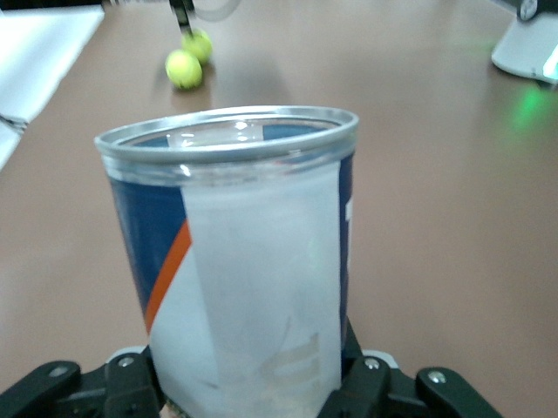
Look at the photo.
**Question:** The gripper tips — how far from the tennis ball can? I need it in inches. Reply in plain English.
**Answer:** The Euclidean distance from the gripper fingertips to the tennis ball can is 4.4 in.

